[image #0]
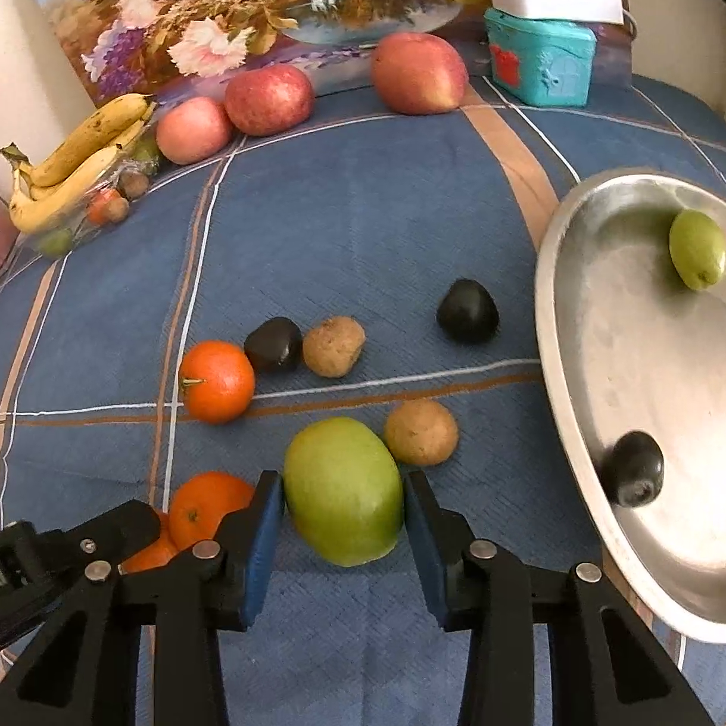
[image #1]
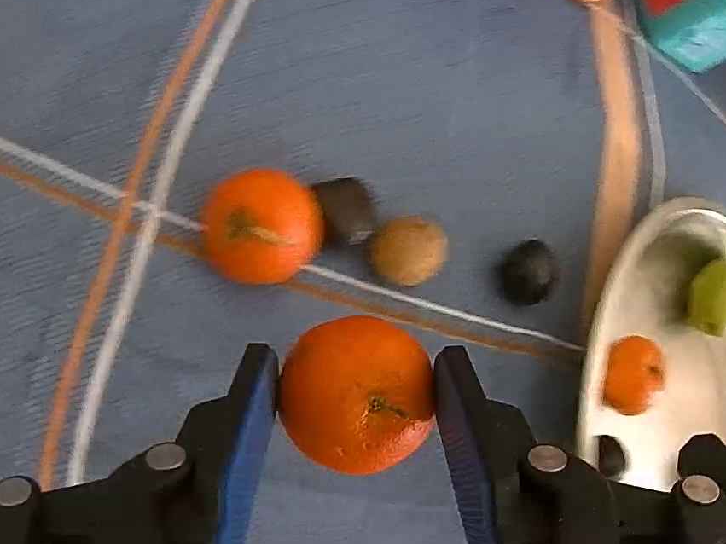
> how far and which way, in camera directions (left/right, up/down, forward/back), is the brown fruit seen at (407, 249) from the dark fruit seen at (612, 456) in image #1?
Left: 93 mm, up: 92 mm and back: 8 mm
